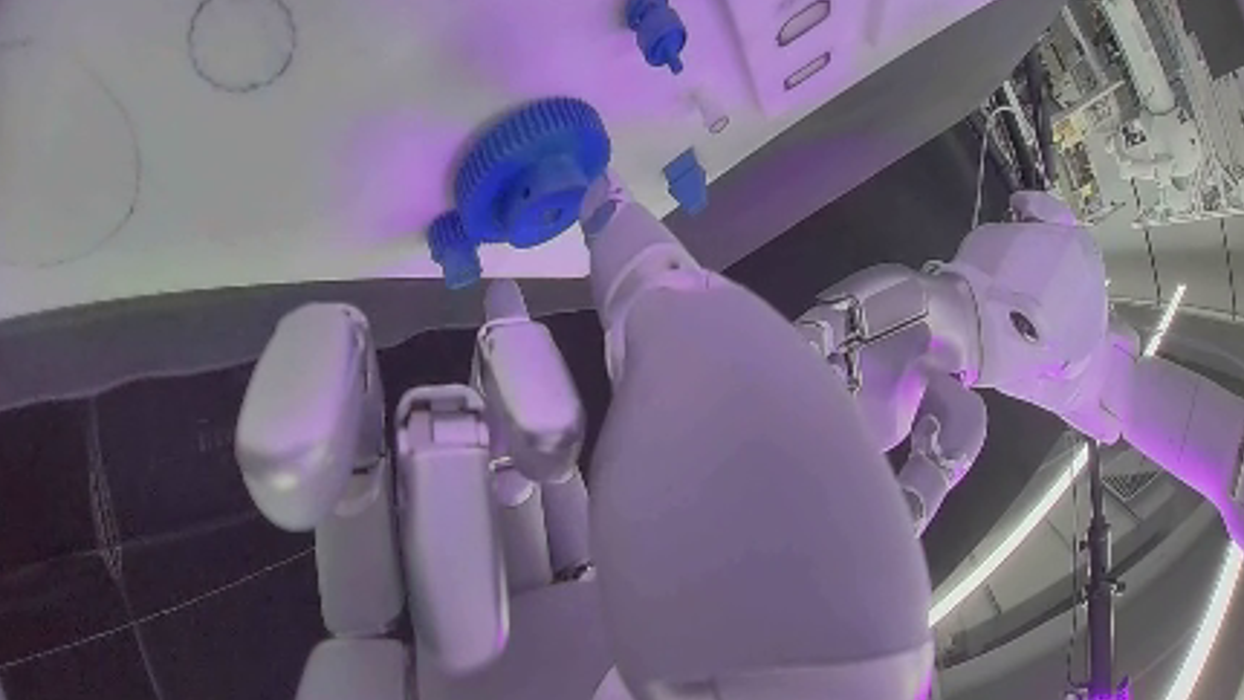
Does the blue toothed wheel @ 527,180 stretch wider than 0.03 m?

Yes

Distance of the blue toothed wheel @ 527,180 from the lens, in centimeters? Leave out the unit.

12.5

